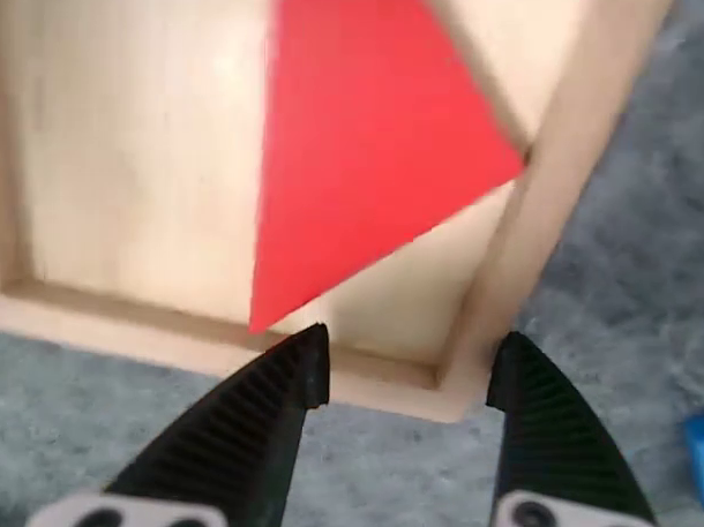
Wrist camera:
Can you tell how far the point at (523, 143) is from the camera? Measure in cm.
11.5 cm
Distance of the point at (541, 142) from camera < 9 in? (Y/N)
Y
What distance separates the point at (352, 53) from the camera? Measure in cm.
10.6 cm
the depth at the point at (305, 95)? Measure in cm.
11.2 cm
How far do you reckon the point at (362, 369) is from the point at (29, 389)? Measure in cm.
9.8 cm
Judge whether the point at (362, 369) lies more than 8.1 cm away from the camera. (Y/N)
Y
